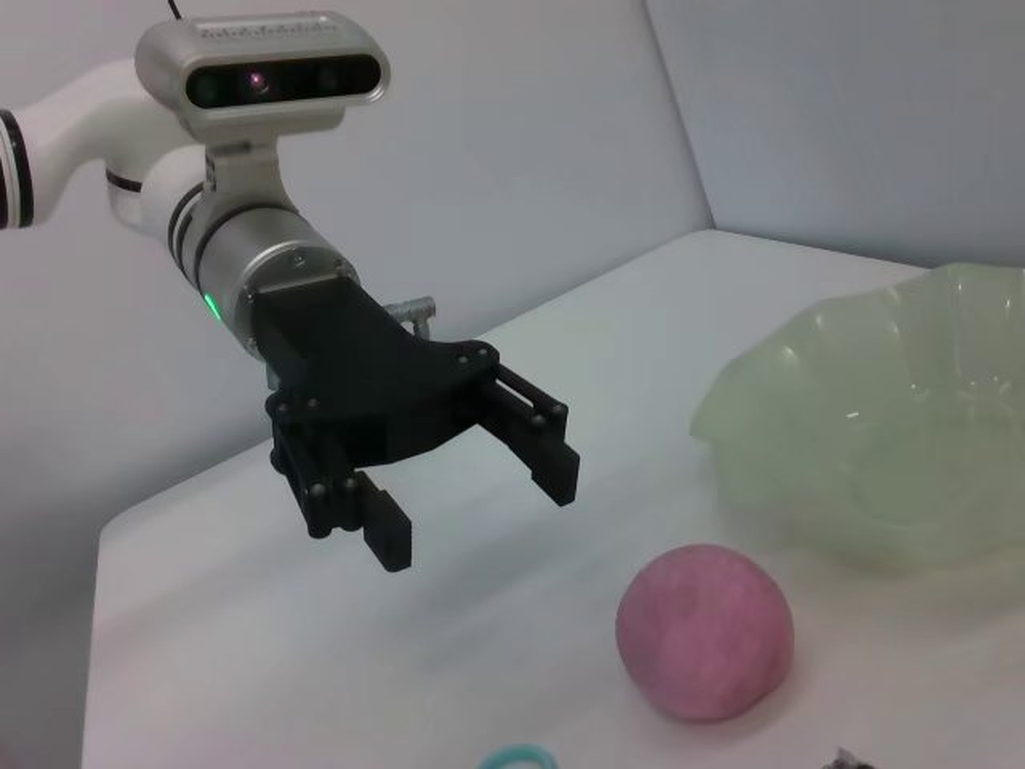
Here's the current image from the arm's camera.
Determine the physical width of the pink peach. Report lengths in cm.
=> 6.5 cm
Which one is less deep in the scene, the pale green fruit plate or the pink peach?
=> the pink peach
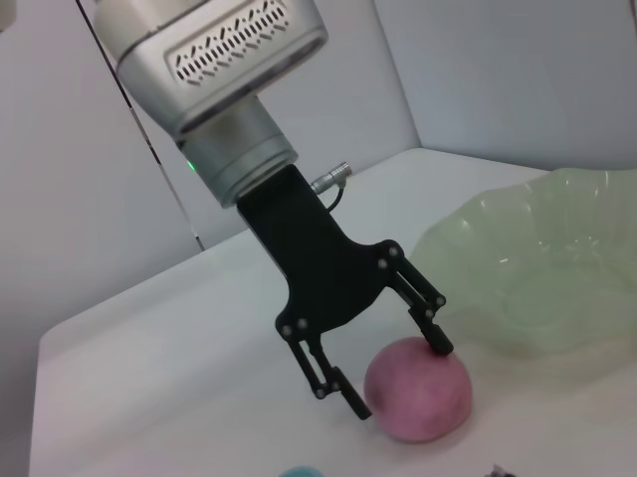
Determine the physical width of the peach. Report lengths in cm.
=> 6.4 cm
